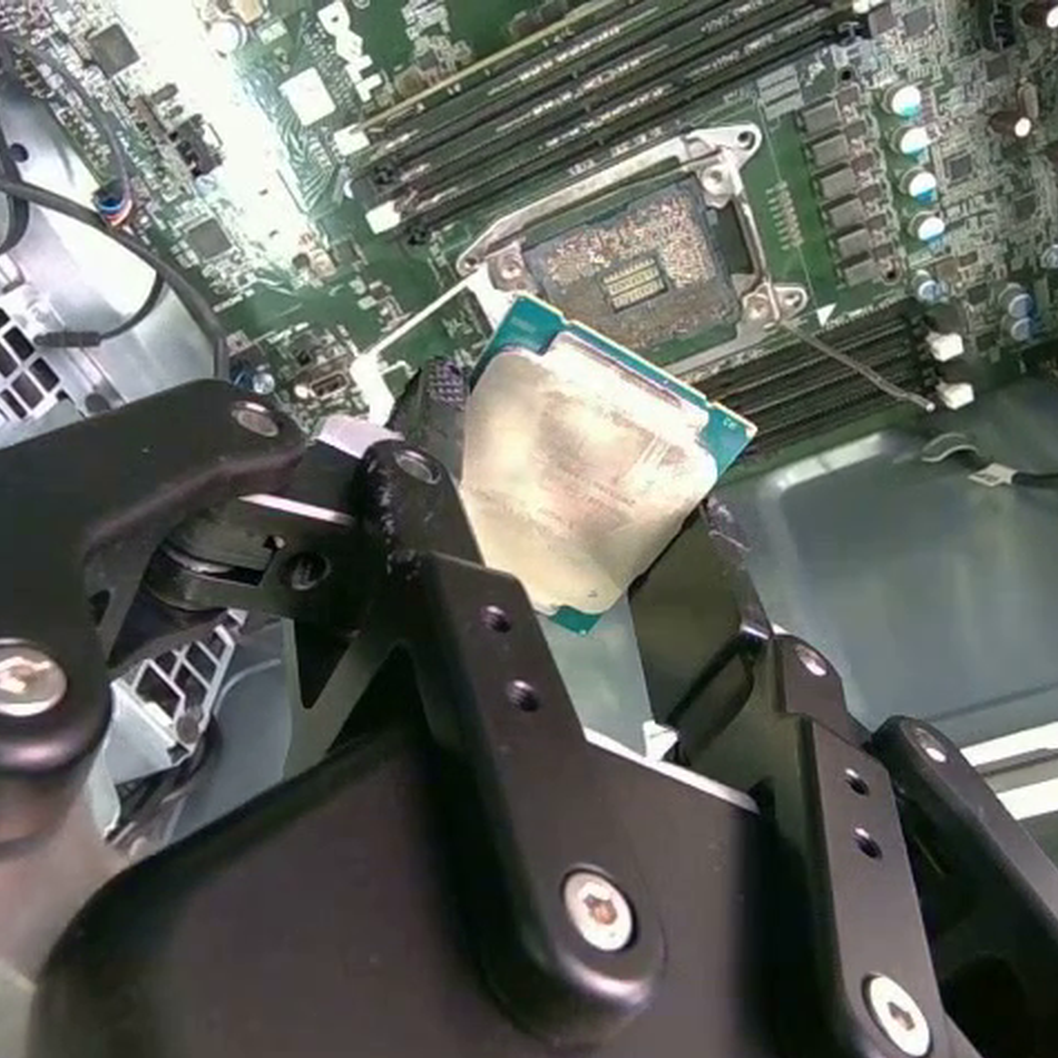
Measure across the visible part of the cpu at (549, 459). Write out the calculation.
True span ≈ 3.8 cm
Opposite edges: (466, 409), (674, 534)
Span in pixels = √((674 - 466)² + (534 - 409)²) = 243 px
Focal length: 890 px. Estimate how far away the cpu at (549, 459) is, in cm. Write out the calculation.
Distance from the camera = focal length · true span / span in pixels = 890 · 3.8 / 243 = 13.9 cm
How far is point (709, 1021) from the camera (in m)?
0.067
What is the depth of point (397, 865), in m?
0.067
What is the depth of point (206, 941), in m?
0.055
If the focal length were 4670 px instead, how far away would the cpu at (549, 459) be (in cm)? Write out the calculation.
Distance from the camera = focal length · true span / span in pixels = 4670 · 3.8 / 243 = 73.0 cm
